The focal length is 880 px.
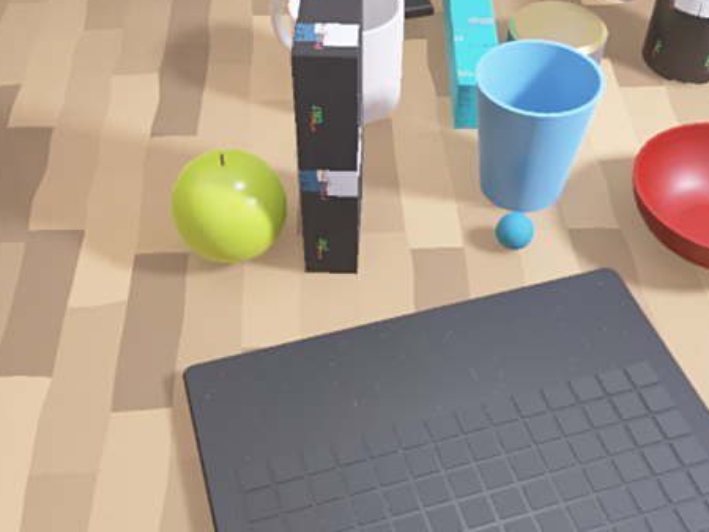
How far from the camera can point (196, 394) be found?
0.543 metres

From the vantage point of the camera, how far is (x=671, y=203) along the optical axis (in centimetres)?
66.5

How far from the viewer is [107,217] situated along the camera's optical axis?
0.664 meters

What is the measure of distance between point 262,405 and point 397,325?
105mm

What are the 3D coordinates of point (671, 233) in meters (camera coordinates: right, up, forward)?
(0.211, 0.021, 0.589)

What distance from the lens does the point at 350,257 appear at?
2.006ft

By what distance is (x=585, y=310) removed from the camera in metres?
0.586

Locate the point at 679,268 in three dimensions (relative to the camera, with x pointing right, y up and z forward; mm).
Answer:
(231, -2, 628)

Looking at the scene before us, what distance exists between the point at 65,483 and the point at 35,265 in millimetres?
183

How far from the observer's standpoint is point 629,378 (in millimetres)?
549

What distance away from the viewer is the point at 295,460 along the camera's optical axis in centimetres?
51.0

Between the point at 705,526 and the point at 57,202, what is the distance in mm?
500

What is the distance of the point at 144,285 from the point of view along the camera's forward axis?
0.619 m

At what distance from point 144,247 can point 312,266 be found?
0.415ft
